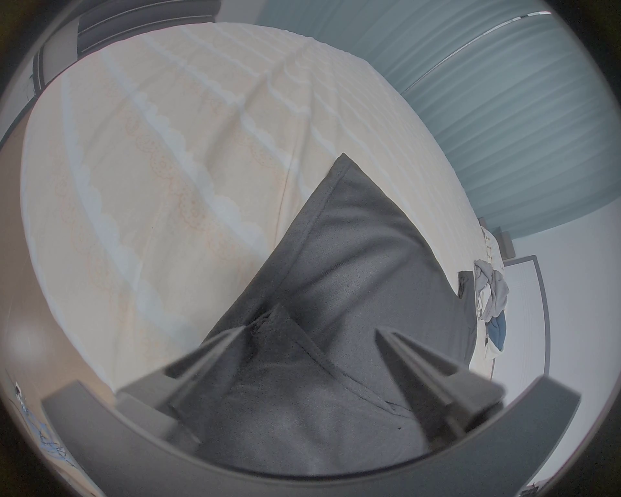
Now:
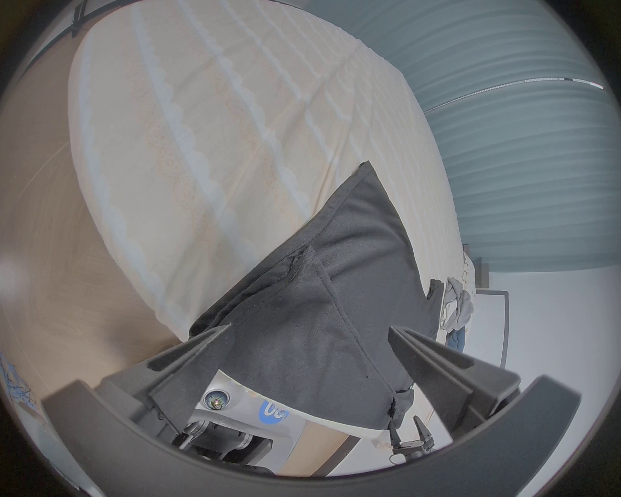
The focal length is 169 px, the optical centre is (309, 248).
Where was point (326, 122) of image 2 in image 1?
[274, 122]
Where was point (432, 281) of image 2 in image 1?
[460, 274]
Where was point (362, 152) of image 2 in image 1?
[335, 146]
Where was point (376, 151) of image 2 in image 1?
[354, 140]
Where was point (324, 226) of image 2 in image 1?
[293, 262]
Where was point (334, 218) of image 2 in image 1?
[307, 246]
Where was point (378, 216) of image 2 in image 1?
[376, 220]
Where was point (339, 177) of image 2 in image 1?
[306, 184]
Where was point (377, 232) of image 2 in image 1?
[380, 243]
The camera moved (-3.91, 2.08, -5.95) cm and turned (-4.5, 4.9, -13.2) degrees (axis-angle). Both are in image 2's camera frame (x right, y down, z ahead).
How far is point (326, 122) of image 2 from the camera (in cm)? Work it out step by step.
In image 1: (274, 122)
Lens distortion: too large to triangulate
Depth by eye: about 19.8 cm
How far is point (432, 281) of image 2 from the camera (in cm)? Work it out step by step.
In image 1: (460, 274)
Lens distortion: too large to triangulate
Depth by eye: about 43.2 cm
